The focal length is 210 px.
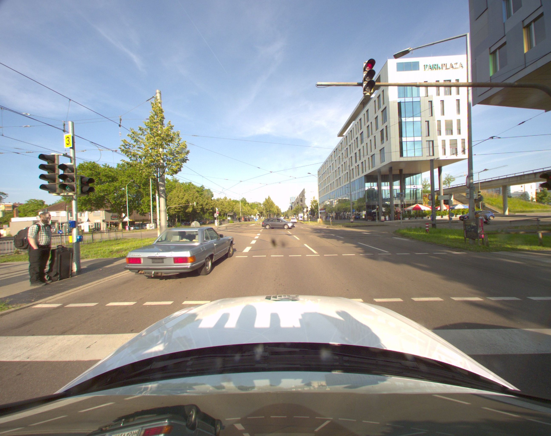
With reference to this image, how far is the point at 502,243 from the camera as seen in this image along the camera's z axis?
9.26m

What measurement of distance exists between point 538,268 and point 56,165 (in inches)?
540

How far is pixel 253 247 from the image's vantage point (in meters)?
10.4

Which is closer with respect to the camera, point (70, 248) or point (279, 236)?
point (70, 248)

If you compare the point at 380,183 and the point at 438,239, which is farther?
the point at 380,183

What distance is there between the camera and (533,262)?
6.19 metres

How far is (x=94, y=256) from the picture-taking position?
9108 millimetres

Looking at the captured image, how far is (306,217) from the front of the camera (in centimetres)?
5960

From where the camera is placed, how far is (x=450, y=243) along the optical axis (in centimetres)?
997

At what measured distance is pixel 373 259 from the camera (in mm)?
7118

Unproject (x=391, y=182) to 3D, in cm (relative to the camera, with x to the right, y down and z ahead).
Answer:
(2203, -666, 4050)

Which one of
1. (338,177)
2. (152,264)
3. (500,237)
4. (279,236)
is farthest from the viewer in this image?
(338,177)

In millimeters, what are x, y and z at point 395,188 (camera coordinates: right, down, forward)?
(27278, -6460, 48342)

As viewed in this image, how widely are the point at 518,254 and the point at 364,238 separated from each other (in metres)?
6.47

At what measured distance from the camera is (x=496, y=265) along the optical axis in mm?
6037

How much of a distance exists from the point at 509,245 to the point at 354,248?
6335 mm

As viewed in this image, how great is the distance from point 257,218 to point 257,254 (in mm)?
36919

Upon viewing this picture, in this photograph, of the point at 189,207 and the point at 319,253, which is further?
the point at 189,207

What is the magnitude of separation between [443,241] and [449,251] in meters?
2.56

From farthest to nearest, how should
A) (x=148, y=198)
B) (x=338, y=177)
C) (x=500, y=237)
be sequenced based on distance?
(x=338, y=177) → (x=148, y=198) → (x=500, y=237)

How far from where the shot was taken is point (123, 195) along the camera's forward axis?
44.2m

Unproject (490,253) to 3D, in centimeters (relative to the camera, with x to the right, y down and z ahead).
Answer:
(776, 134, 757)

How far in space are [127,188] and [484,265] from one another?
54458mm
